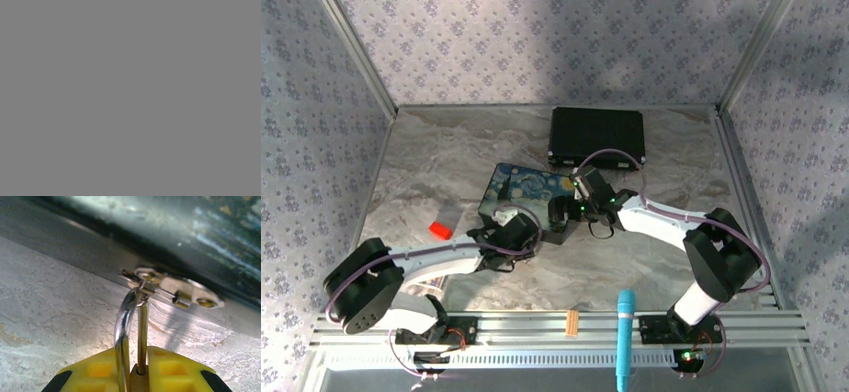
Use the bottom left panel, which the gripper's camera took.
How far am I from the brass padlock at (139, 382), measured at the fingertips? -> roughly 0.7 inches
